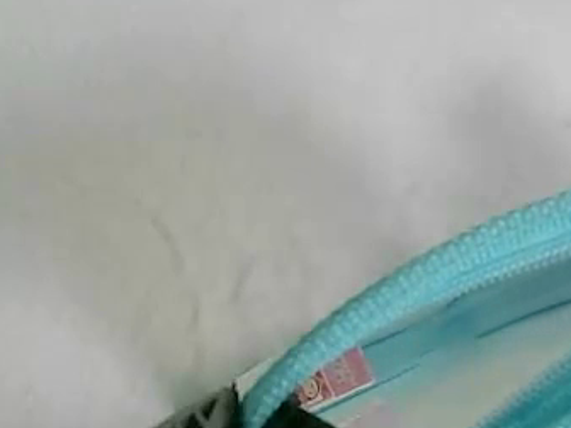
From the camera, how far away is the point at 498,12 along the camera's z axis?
0.371 metres

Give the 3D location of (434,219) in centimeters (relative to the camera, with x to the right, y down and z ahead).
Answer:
(6.5, 0.3, 33.6)

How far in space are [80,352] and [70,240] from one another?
4.7 centimetres

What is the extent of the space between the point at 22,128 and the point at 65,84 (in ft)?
0.089

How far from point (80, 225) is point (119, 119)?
0.166 feet

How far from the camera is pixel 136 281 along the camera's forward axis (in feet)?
1.041

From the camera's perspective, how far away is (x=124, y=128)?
13.33 inches

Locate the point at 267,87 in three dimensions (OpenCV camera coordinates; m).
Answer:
(-0.008, -0.057, 0.350)

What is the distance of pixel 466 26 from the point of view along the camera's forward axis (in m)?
0.367

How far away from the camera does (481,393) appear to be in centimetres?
31.6

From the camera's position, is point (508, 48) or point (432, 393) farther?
point (508, 48)

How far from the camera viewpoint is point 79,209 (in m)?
0.325

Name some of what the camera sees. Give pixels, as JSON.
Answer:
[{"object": "pouch", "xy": [488, 248]}]

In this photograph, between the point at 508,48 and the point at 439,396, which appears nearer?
the point at 439,396

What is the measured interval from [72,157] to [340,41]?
0.133 m

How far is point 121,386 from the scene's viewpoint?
0.996 ft

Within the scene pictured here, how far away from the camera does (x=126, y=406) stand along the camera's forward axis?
0.301m
